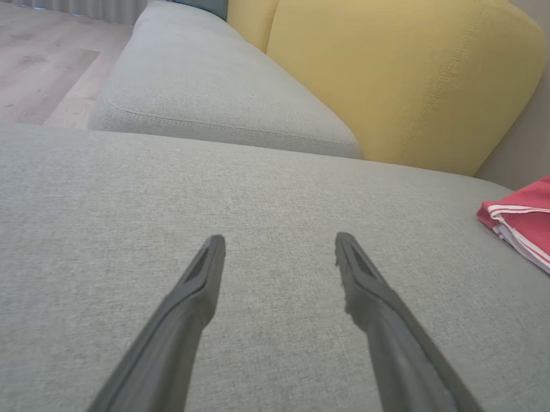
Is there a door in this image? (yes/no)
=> No
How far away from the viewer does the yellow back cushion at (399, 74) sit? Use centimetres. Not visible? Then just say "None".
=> About 62.7 centimetres
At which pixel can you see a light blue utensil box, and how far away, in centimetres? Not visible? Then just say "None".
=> None
